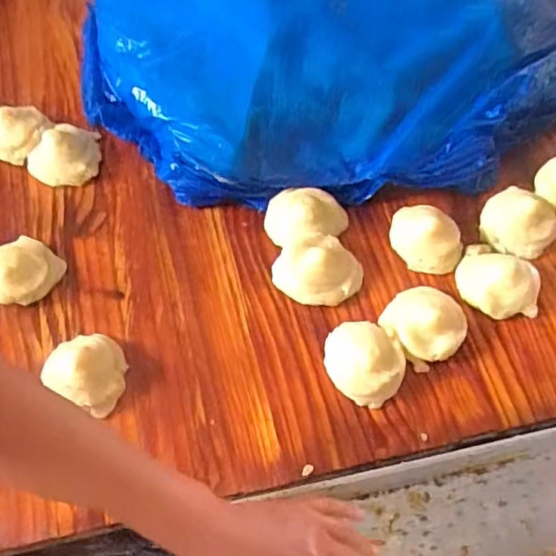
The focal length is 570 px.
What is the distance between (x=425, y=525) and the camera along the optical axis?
497 millimetres

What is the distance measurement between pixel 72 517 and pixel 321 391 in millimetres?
259

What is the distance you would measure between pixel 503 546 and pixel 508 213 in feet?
1.14

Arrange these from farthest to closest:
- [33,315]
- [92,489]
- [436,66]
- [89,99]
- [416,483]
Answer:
[89,99] > [436,66] > [33,315] > [416,483] > [92,489]

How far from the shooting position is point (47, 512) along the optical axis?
1.604 feet

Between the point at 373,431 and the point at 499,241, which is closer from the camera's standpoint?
the point at 373,431

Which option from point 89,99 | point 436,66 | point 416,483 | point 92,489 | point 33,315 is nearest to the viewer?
point 92,489

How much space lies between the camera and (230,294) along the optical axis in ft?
2.02

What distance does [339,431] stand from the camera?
53.2 centimetres

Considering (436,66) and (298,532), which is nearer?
(298,532)

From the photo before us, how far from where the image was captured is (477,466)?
1.699 ft

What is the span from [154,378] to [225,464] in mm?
116

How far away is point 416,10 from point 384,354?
0.41 metres

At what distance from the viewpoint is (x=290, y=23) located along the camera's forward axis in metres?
0.71

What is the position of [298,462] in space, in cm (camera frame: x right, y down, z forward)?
(1.9, 17.6, 51.5)

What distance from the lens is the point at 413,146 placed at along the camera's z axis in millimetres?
656

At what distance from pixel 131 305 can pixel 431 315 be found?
0.31 m

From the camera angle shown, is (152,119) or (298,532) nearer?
(298,532)

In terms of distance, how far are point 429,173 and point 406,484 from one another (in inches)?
13.53

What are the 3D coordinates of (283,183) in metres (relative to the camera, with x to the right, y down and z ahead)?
(0.007, -0.094, 0.654)

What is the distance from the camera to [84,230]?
675 mm

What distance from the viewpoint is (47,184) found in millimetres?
707

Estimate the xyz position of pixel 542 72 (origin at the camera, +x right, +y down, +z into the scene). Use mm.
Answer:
(304, -226, 703)
